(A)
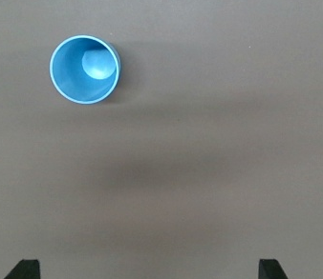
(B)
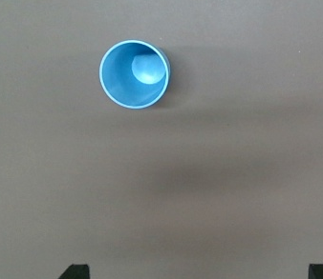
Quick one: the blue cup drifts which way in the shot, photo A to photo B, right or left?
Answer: right
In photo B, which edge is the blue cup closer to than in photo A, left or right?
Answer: right
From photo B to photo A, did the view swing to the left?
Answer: no
